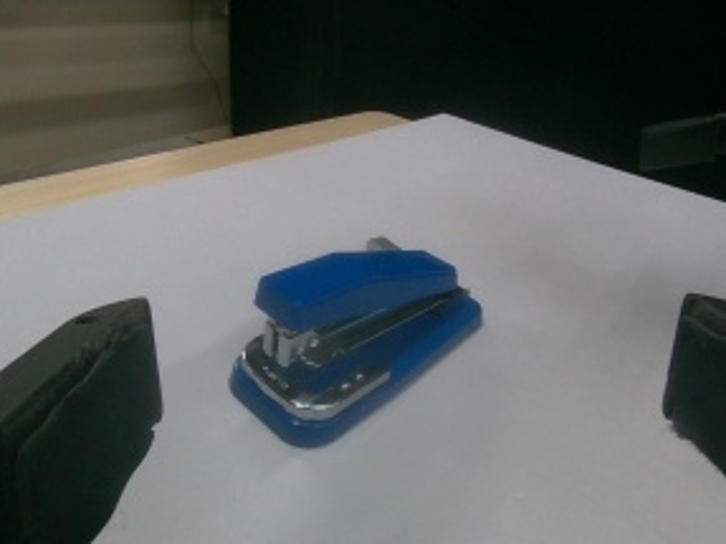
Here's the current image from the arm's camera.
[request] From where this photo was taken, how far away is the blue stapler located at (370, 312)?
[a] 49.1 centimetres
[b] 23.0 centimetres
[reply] [b] 23.0 centimetres
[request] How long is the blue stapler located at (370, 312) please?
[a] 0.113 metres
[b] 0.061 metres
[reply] [a] 0.113 metres
